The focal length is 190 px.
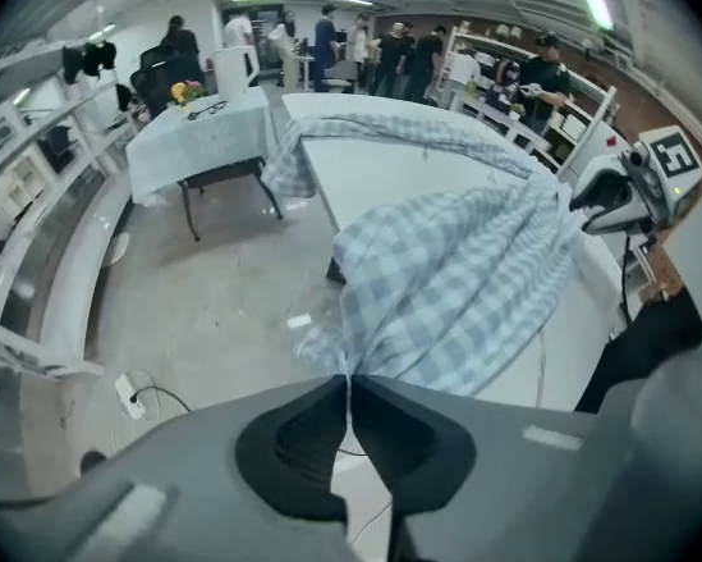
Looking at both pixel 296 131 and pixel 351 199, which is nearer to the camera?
pixel 351 199

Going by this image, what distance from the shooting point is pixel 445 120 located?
0.387 m

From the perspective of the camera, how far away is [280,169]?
0.236m

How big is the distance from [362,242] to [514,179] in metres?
0.366

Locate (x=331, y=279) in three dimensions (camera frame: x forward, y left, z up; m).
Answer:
(0.986, 0.098, 0.007)

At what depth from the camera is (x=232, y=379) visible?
68.9 centimetres

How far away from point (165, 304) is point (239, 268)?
1.506 ft

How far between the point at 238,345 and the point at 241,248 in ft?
1.773

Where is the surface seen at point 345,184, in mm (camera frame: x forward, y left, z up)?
(171, 5, 91)

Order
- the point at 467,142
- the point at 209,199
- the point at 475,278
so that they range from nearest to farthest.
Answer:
1. the point at 475,278
2. the point at 467,142
3. the point at 209,199

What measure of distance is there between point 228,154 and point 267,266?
0.572 metres

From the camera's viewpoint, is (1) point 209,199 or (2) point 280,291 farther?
(1) point 209,199

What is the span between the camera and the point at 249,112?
54.4 centimetres

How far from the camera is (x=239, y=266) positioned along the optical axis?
3.098 ft

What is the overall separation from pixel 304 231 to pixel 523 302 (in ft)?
3.674

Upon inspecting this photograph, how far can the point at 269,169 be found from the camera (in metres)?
0.241

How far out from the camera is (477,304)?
12.5cm

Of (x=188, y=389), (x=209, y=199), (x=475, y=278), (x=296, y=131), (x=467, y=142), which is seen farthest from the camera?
(x=209, y=199)

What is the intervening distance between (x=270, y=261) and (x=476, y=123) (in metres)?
1.089

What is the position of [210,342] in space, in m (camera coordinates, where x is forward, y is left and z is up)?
(0.742, 0.642, -0.284)

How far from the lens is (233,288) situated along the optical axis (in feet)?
2.893

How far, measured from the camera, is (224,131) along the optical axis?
1.834 feet
